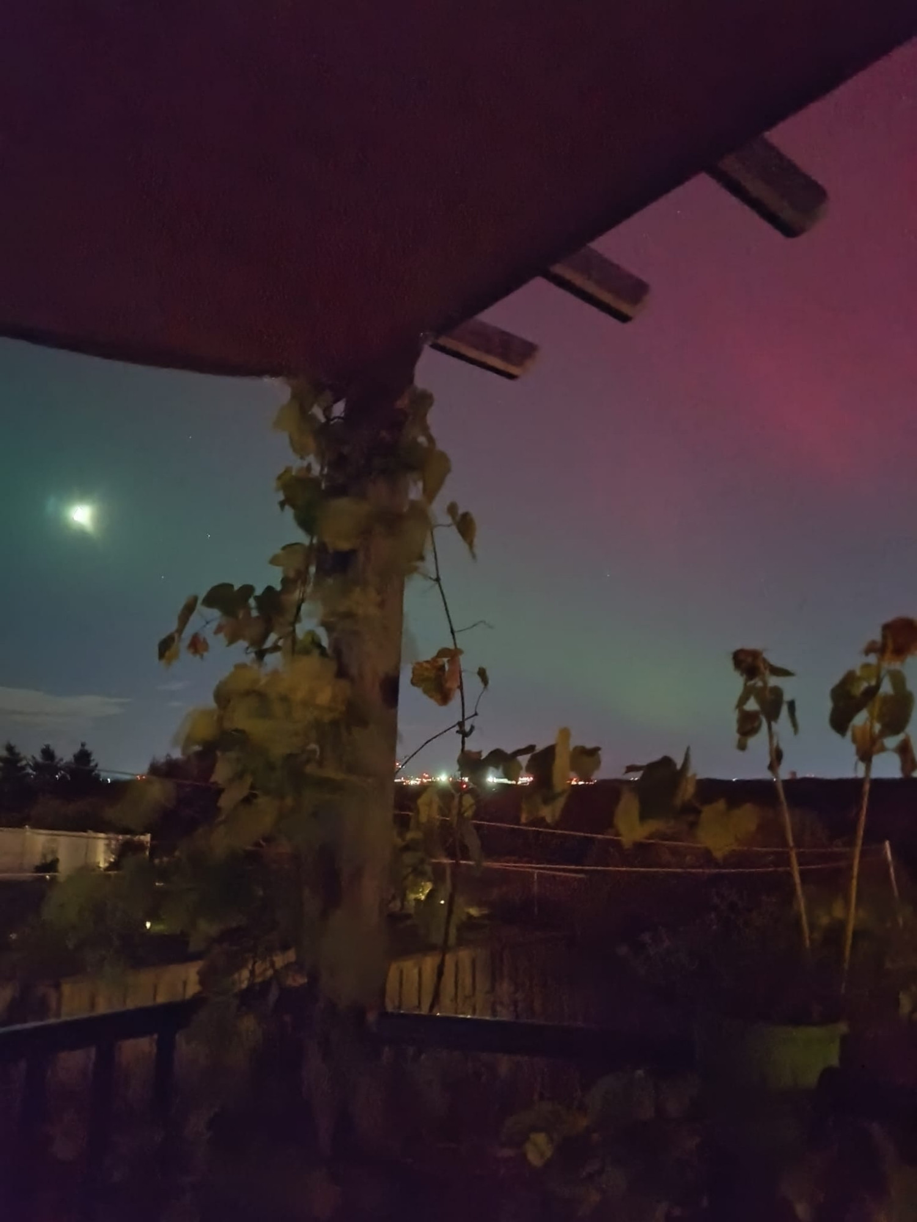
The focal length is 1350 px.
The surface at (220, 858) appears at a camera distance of 2.87 m.
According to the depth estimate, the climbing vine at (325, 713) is 2.84 m from the camera.
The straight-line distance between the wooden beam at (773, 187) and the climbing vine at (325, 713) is 1.38 m.
